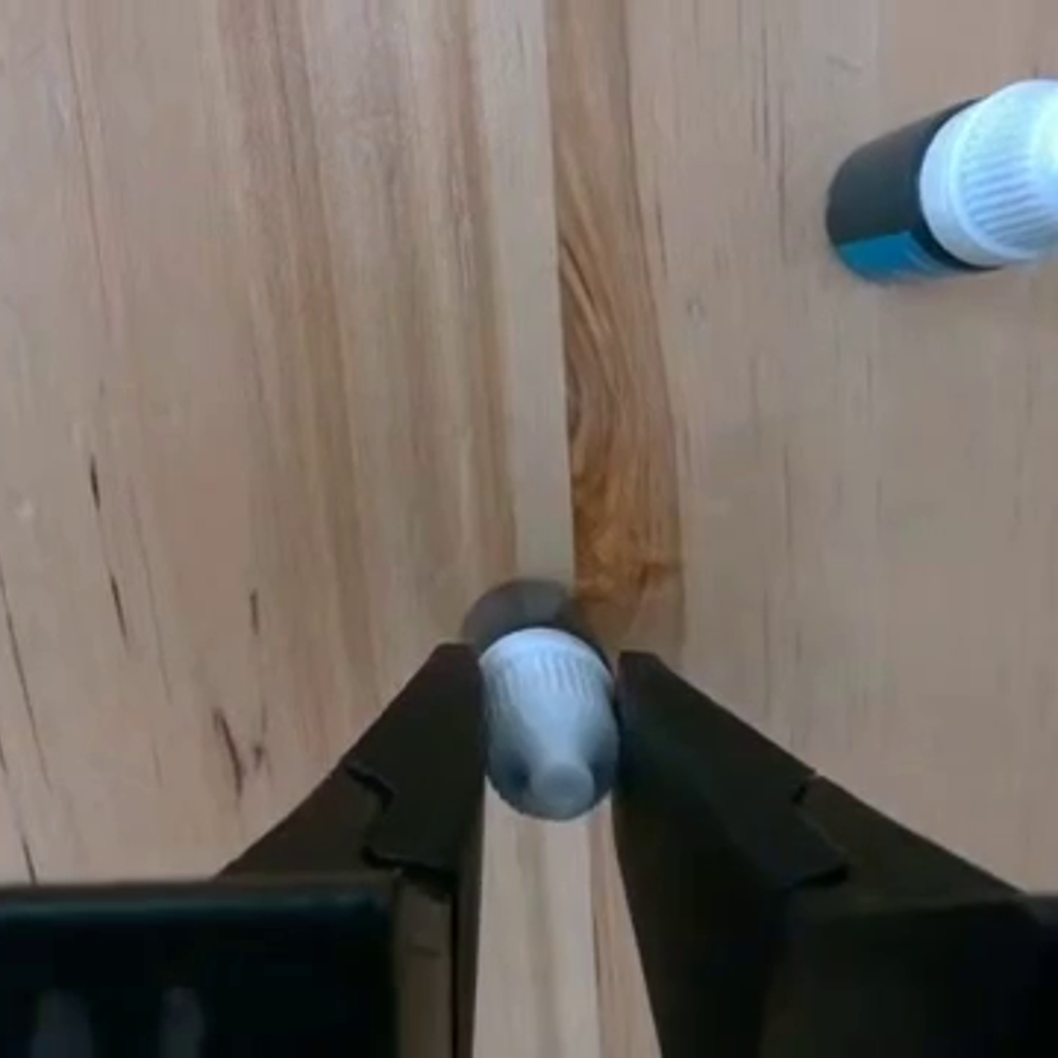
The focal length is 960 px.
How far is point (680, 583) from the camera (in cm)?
14.1
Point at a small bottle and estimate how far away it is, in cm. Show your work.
Location: (1035, 166)
Endpoints: (986, 98), (1045, 255)
Span in the image = √((1045 - 986)² + (255 - 98)²) = 168 px
True span ≈ 1.7 cm
Depth = focal length · true span / span in the image = 960 · 1.7 / 168 = 9.7 cm
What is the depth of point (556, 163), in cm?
12.8
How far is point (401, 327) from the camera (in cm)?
13.0
